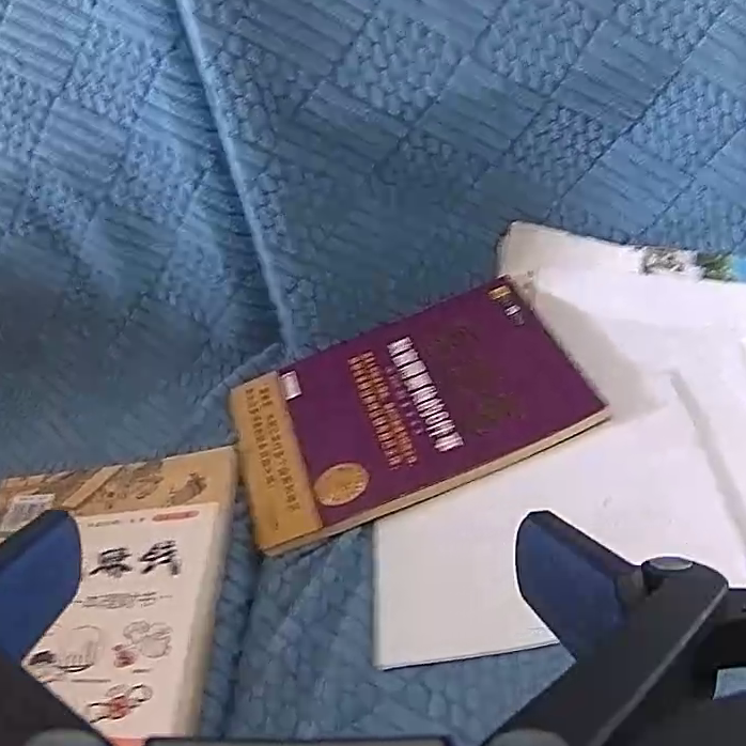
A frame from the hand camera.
Measure the purple book for me, longest side. Report lengths in mm.
About 212mm.
camera to the purple book distance pls
Report lengths in mm.
About 481mm.
